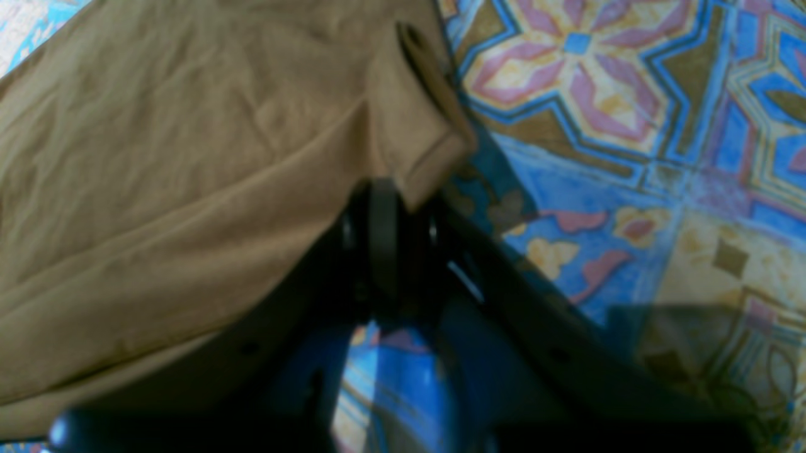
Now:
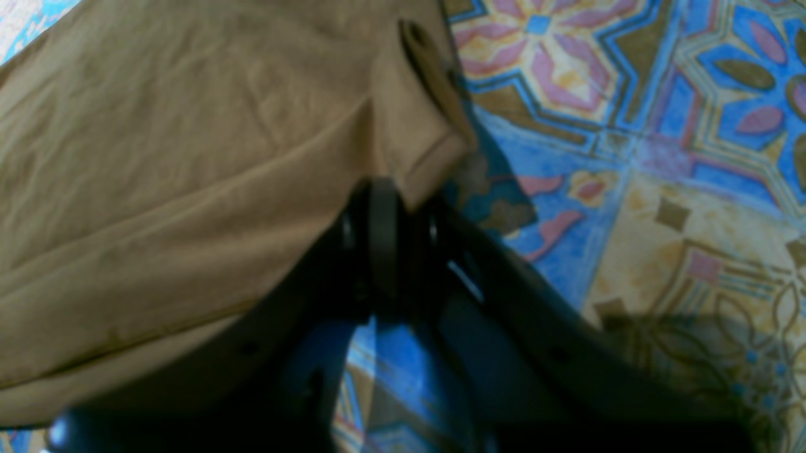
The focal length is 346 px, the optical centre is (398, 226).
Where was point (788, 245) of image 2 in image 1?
out of view
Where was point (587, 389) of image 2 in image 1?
on the gripper
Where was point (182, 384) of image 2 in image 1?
on the gripper
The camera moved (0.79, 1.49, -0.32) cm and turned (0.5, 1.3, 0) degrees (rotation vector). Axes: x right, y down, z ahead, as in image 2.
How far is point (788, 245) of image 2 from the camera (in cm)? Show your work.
Match in image 1: out of view, so can't triangulate
Estimated depth ≈ 8.8 cm
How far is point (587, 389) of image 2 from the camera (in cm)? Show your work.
Match in image 1: it moves with the camera, so can't triangulate
Estimated depth ≈ 4.9 cm
